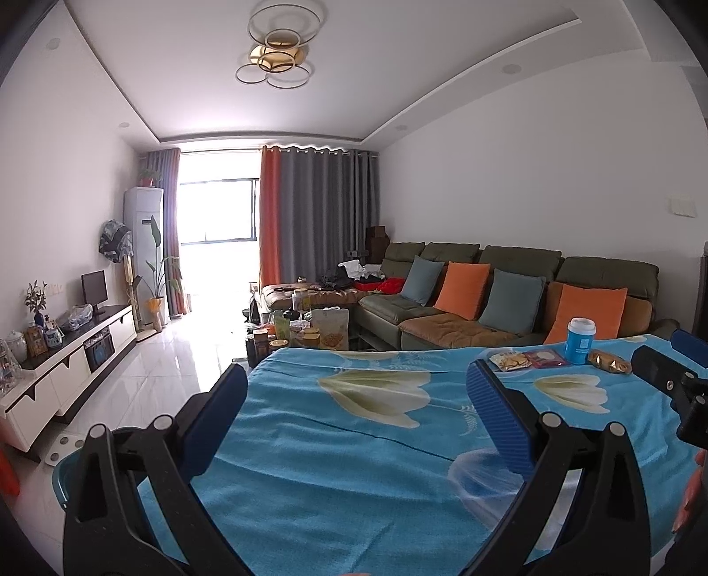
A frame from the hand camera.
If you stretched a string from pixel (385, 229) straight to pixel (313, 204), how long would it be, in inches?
Around 43.7 in, point to point.

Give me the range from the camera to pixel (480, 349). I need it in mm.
454 mm or so.

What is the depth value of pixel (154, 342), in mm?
It's 2230 mm away.

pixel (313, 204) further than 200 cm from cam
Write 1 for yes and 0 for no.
1

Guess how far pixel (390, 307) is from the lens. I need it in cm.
About 216.2 cm.

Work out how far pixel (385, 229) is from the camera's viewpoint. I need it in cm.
It's about 391.8 cm away.

